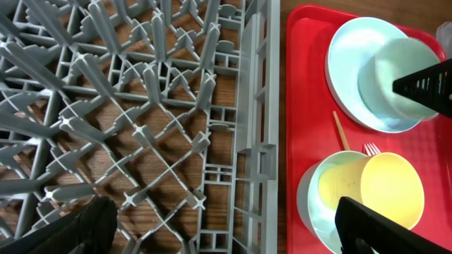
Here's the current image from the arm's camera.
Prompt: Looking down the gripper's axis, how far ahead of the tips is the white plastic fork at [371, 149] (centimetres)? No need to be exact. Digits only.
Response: 21

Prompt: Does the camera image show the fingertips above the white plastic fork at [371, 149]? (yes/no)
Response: no

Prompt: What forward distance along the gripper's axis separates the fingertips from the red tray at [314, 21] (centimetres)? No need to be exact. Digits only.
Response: 32

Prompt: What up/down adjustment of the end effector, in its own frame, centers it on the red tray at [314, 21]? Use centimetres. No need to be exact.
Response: up by 6

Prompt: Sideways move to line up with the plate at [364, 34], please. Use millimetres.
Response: right by 222

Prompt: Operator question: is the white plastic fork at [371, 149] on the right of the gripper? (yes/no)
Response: yes

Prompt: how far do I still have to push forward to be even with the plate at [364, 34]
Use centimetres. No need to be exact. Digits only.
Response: 32

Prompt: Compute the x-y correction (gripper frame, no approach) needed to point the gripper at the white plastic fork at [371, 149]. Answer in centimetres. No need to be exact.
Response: right by 21 and down by 10

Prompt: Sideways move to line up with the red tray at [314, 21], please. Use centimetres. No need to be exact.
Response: right by 14

